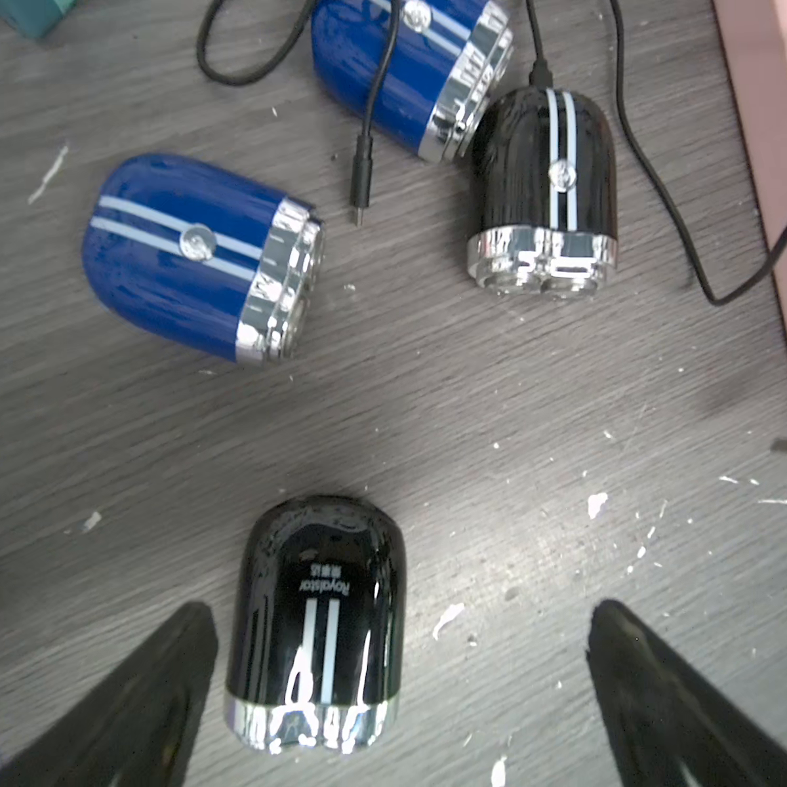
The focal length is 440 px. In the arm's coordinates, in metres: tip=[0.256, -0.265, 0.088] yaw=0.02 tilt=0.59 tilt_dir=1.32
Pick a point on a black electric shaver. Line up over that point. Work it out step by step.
Black electric shaver: pixel (318, 629)
Where the gripper would land: (369, 566)
Offset right in the image: about -0.015 m
Offset up in the image: about -0.016 m
Image right, in the arm's axes = (cos(yaw), sin(yaw)) = (cos(0.02), sin(0.02)) = (1.000, 0.020)
Image up, in the arm's axes = (-sin(yaw), cos(yaw)) = (-0.020, 1.000)
Move = offset right * image right + offset up * image up = -0.015 * (1.000, 0.020) + (-0.016) * (-0.020, 1.000) = (-0.015, -0.016) m
New position = tip + move = (0.256, -0.265) + (-0.015, -0.016) = (0.241, -0.281) m
Length of the move = sqrt((-0.015)^2 + (-0.016)^2) = 0.022 m
Lined up before the move (within 0.02 m)? 0.022 >= 0.02, so no
